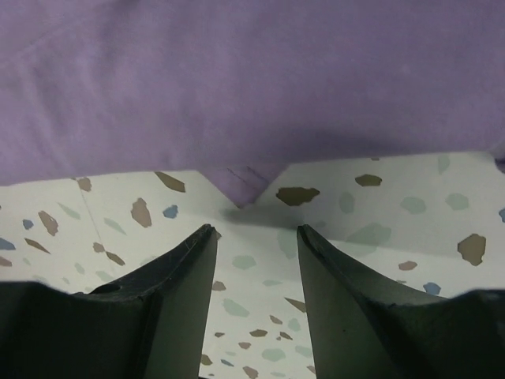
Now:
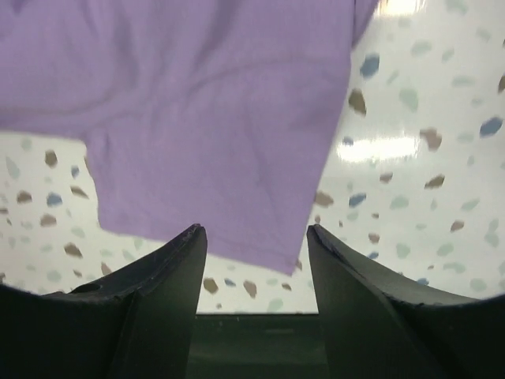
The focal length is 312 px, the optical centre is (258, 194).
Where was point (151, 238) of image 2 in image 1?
hidden
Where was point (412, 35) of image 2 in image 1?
out of view
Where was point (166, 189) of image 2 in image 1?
hidden
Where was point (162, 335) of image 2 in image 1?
on the gripper
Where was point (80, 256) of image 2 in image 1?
hidden
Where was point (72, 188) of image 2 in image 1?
[28, 239]
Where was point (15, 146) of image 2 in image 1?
out of view
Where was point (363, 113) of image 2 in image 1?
[474, 263]
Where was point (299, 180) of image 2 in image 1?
hidden
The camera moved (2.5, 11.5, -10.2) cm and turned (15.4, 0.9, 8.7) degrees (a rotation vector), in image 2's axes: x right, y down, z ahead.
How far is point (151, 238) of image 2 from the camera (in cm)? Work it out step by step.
Same point in image 1: hidden, so can't triangulate
Estimated depth ≈ 29.9 cm
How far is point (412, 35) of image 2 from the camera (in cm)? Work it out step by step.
Same point in image 1: out of view, so can't triangulate
Estimated depth ≈ 21.0 cm
